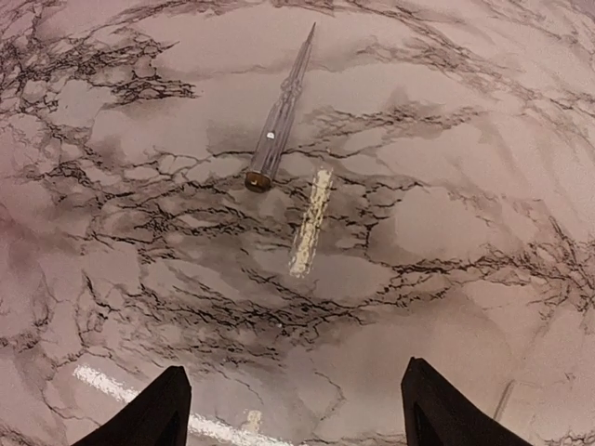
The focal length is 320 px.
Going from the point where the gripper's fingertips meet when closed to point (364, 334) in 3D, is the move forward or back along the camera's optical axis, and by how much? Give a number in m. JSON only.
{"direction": "forward", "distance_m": 0.065}

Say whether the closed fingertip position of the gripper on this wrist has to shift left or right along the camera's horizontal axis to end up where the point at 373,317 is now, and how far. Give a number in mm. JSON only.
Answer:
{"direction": "right", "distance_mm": 42}

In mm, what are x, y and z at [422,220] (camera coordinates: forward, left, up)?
(172, -75, 0)

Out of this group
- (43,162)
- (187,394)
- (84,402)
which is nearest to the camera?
(187,394)

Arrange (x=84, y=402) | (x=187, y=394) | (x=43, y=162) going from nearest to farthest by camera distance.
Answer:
(x=187, y=394) < (x=84, y=402) < (x=43, y=162)

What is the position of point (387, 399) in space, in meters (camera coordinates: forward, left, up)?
(0.151, -0.053, -0.097)

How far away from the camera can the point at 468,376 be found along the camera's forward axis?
0.152 meters

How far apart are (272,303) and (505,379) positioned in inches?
5.99

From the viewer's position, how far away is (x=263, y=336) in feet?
0.524

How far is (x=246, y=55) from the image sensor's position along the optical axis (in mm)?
199

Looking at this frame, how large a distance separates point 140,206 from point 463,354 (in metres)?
0.207

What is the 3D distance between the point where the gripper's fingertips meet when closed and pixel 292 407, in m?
0.075

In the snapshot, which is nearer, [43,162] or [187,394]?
[187,394]

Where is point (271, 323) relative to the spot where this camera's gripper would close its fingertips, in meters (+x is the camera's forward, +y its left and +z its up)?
(0.067, 0.012, -0.003)

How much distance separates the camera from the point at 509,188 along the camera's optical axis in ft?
0.579

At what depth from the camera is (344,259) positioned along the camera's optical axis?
0.552ft

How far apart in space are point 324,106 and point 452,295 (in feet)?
0.444

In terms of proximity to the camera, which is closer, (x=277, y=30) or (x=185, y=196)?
(x=185, y=196)

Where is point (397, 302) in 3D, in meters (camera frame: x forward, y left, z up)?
(0.163, -0.058, -0.044)

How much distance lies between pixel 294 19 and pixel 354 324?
0.212 metres

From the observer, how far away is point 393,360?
0.156 m

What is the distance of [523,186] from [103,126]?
0.290 metres

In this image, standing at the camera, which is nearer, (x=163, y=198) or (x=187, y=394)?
(x=187, y=394)

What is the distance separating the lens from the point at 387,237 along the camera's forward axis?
171 mm

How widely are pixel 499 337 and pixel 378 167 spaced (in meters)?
0.128

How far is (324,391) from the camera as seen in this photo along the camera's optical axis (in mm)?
153

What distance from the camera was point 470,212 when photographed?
173 mm
